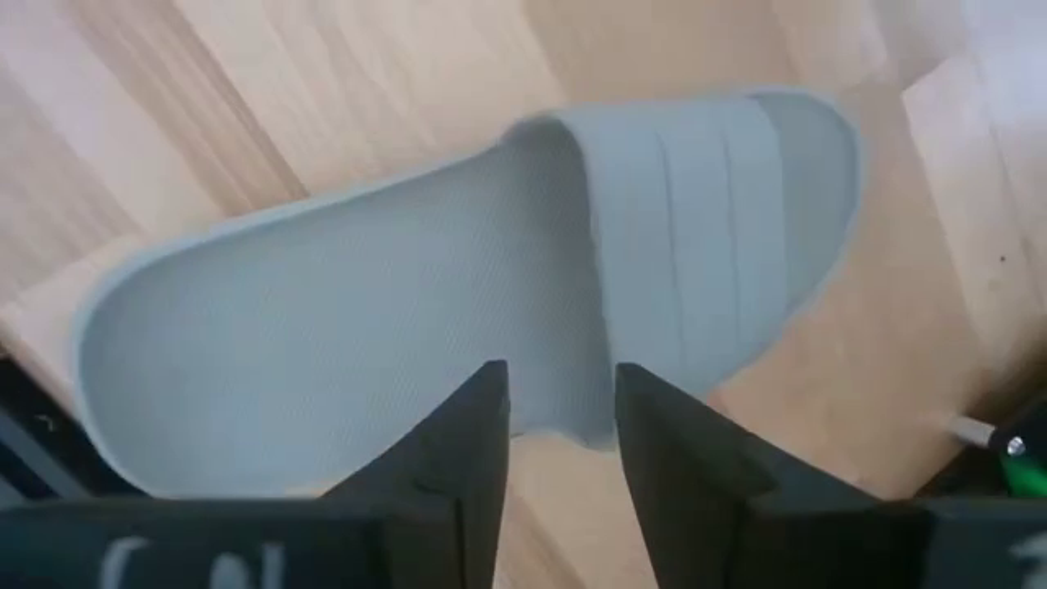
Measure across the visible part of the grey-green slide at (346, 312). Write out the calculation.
Real size: about 24.6 cm
Edge pixels: (74, 354), (846, 238)
Size in pixels = sqrt((846 - 74)^2 + (354 - 238)^2) = 781 px
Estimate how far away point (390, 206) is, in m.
0.15
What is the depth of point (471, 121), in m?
0.18
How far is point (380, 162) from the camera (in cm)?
17.3
